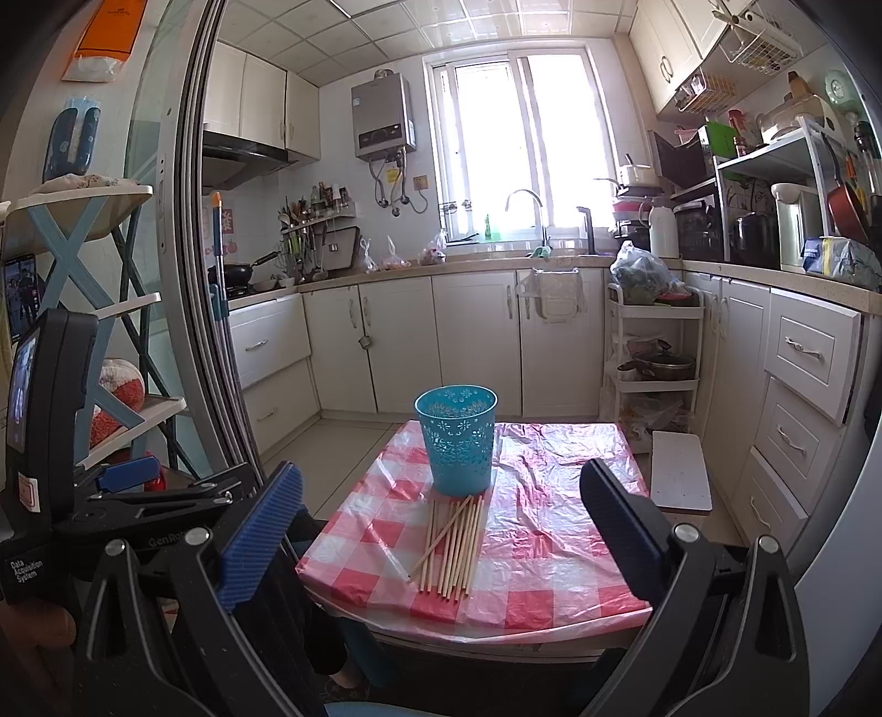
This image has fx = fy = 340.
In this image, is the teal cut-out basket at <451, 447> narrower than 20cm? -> Yep
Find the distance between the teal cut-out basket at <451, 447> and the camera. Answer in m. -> 0.495m
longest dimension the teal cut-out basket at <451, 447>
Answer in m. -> 0.192m
